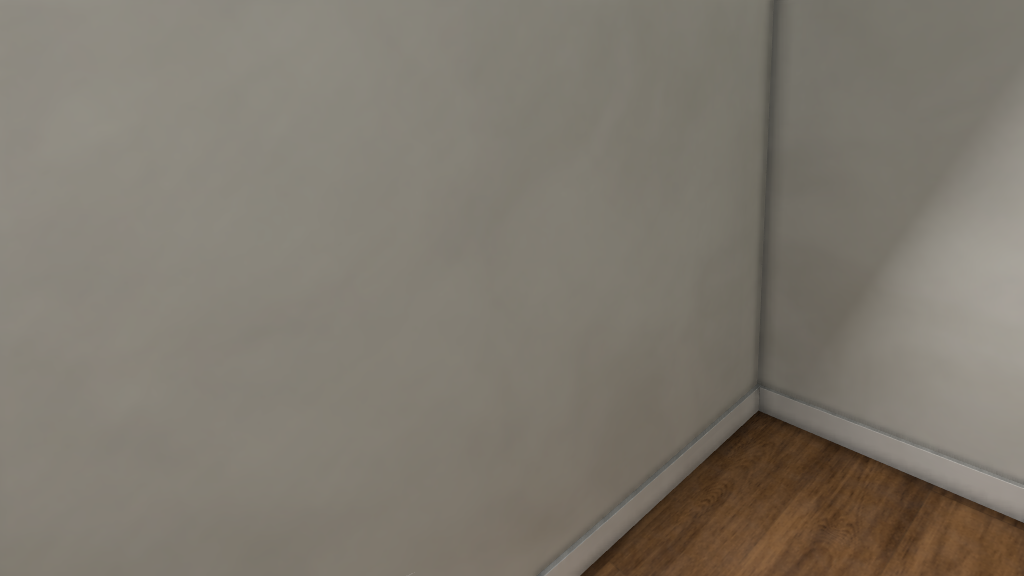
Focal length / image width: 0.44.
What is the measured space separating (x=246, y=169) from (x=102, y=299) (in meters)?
0.171

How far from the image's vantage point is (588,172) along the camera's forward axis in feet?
2.426

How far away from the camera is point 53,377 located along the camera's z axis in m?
0.413

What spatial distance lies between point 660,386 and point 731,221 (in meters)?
0.392

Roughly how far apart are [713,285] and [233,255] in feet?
3.027

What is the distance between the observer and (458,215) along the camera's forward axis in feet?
2.027

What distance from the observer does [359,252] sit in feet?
1.805

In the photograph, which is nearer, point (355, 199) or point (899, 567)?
point (355, 199)

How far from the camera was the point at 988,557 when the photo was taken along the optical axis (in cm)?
86.1

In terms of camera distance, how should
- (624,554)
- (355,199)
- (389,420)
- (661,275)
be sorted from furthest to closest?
1. (624,554)
2. (661,275)
3. (389,420)
4. (355,199)

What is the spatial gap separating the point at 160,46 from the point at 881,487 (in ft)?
4.696

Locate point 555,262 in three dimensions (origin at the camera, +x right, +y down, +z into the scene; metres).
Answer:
(0.069, -0.040, 0.740)

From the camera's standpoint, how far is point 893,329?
976mm

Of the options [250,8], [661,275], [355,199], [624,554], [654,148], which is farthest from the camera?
[624,554]

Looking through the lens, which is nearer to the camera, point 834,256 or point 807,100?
point 807,100

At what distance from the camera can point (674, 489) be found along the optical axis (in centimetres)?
111.2

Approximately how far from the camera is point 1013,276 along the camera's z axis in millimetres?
801

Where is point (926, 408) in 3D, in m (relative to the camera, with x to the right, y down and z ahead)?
(0.868, 0.252, 0.980)

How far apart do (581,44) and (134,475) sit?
749 millimetres

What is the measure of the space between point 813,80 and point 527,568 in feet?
3.596

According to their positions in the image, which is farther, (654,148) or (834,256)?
(834,256)

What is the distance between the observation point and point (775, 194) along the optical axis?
1.068 meters

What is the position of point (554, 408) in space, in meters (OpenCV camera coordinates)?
(0.074, 0.210, 0.815)
